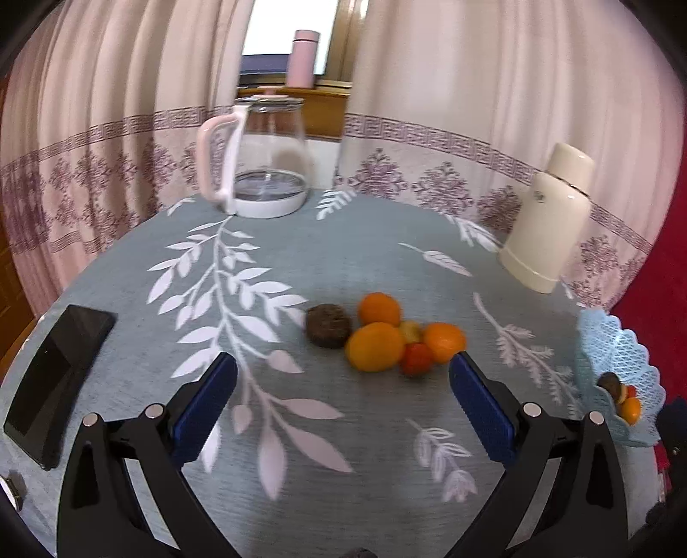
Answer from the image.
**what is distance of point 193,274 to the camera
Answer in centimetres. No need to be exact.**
Approximately 25 centimetres.

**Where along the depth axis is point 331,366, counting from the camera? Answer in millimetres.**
Looks like 201 millimetres.

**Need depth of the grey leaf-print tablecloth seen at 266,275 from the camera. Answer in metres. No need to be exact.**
Roughly 0.28 metres from the viewpoint.

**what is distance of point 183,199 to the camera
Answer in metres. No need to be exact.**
Close to 0.41 metres.

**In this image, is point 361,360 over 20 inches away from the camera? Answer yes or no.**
No

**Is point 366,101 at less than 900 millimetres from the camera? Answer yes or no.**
Yes

